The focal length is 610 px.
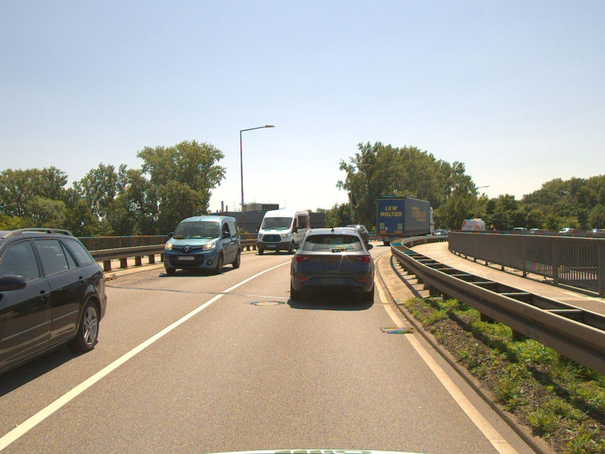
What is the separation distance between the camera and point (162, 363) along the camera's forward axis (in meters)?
6.80

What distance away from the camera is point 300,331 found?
355 inches

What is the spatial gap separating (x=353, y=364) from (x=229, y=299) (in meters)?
6.47

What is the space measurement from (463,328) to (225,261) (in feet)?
42.0

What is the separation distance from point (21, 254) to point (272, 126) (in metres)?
39.9

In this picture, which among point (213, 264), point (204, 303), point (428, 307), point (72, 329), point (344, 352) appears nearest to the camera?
point (344, 352)

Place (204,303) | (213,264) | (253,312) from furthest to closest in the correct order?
(213,264), (204,303), (253,312)

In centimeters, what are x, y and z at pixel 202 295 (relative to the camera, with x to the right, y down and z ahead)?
(-222, 145, 1356)

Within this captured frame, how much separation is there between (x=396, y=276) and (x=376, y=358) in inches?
394

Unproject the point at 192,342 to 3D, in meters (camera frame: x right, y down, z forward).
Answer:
(-1.46, 1.47, 8.08)

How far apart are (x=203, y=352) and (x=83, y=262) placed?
6.08ft

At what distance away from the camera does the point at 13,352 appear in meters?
5.50

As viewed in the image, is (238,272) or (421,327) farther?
(238,272)

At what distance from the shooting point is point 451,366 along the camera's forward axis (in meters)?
6.76

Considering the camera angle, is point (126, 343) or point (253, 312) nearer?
point (126, 343)

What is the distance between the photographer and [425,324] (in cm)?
917

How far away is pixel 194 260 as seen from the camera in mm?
18952

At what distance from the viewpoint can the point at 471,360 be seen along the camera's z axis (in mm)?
6495

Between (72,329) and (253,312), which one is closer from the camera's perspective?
(72,329)

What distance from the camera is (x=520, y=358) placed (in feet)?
19.7

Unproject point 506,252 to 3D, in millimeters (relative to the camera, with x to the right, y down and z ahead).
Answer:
(5820, 690, 17575)

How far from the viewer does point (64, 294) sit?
21.7 ft

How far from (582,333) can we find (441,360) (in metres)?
1.85
